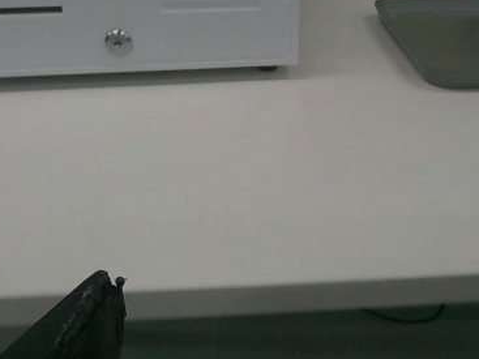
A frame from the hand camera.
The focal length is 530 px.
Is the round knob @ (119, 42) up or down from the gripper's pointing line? down
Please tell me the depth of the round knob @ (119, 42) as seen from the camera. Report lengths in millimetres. 451 mm
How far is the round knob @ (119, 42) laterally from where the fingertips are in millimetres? left by 144 mm
